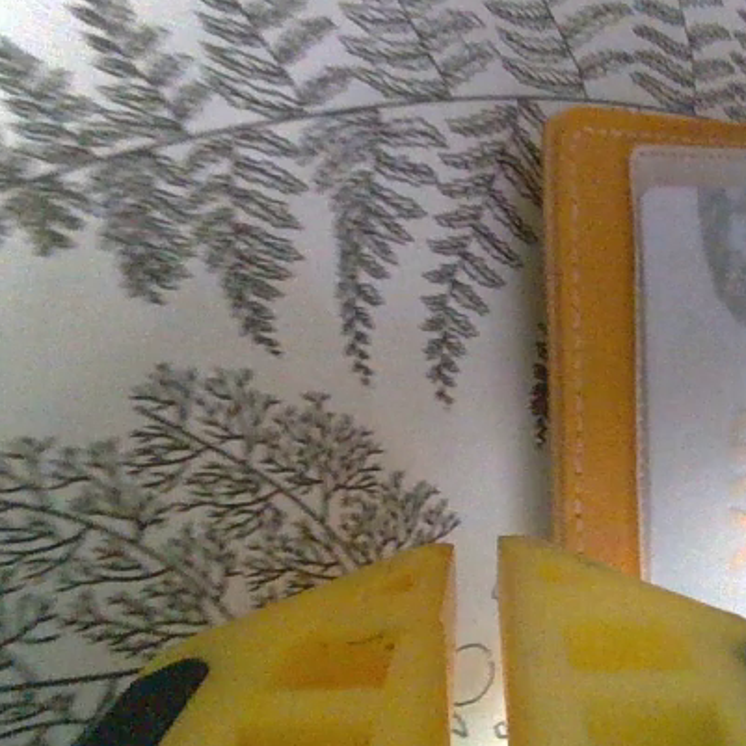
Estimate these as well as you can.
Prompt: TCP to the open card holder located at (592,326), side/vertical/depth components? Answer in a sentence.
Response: It's 1.6 cm right, 2.5 cm up and 2.1 cm forward.

